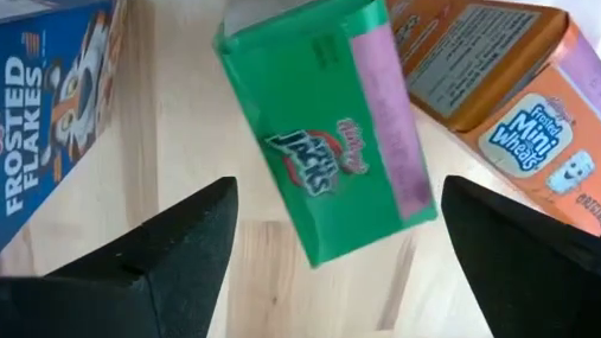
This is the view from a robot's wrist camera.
Please check if the fingers are aligned to the blue box at column 19, row 122 within 4cm.
No
I need the distance from the fingertips to the green box at column 327, row 122.
2.4cm
how far the orange box at column 529, row 88 from gripper fingers
5.7cm
Quick check: fingertips to the blue box at column 19, row 122, along the approach axis, how far?
0.6cm
